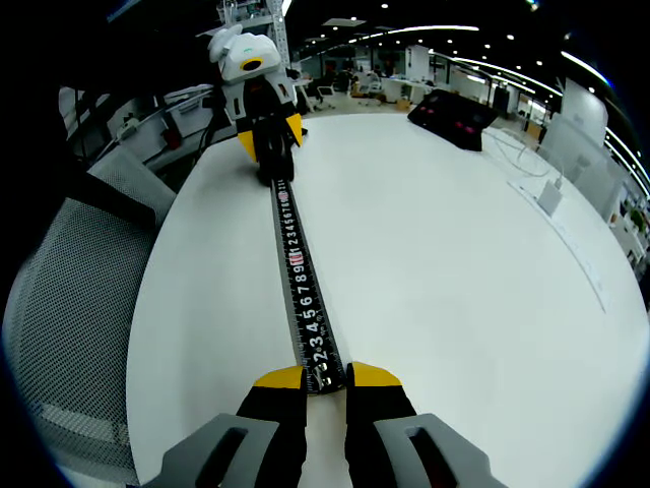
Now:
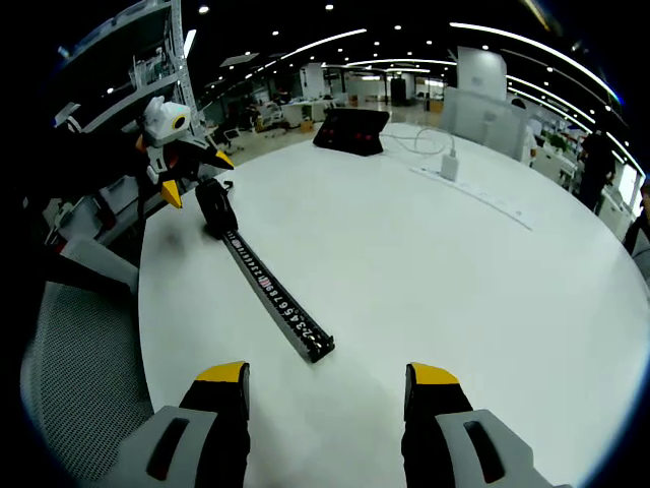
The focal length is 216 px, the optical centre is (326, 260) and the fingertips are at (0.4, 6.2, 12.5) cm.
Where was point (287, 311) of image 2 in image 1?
[308, 313]
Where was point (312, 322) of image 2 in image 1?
[332, 343]
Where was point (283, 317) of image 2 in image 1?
[298, 318]
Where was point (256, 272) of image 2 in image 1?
[290, 241]
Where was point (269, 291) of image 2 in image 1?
[296, 273]
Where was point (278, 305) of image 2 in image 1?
[300, 299]
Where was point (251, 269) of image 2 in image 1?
[286, 235]
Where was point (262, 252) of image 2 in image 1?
[309, 215]
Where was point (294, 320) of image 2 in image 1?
[310, 329]
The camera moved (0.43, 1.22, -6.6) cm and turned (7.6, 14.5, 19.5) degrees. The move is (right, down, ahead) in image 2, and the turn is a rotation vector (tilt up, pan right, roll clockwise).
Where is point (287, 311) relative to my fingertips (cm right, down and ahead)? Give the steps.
In image 1: (308, 313)
Lens distortion: small
Corrected for the turn = (308, 313) rotated by (-7.6, -14.5, -19.5) degrees = (276, 360)
Parallax in y = 360 - 311 = 49 px
Pixels from centre = 360 - 260 = 100 px
Depth = (focal length * move down - pixels from centre * move ahead) / parallax = (216 * 1.22 - 100 * (-6.6)) / 49 = (263.52 - (-660)) / 49 = 923.52 / 49 = 18.8 cm
Right of the camera: about -3.5 cm
Down from the camera: about 4.7 cm
From the fingertips = (right, down, depth) - fingertips = (-3.5, 4.7, 18.8) - (0.4, 6.2, 12.5) = (-3.9, -1.5, 6.3) cm
Between the fingers? no
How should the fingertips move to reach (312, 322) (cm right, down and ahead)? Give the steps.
In image 1: (332, 343)
Lens distortion: small
Corrected for the turn = (332, 343) rotated by (-7.6, -14.5, -19.5) degrees = (311, 380)
Parallax in y = 380 - 322 = 58 px
Pixels from centre = 380 - 260 = 120 px
Depth = (focal length * move down - pixels from centre * move ahead) / parallax = (216 * 1.22 - 120 * (-6.6)) / 58 = (263.52 - (-792)) / 58 = 1055.52 / 58 = 18.2 cm
Right of the camera: about -1.3 cm
Down from the camera: about 5.5 cm
From the fingertips = (right, down, depth) - fingertips = (-1.3, 5.5, 18.2) - (0.4, 6.2, 12.5) = (-1.7, -0.7, 5.7) cm
Between the fingers? no
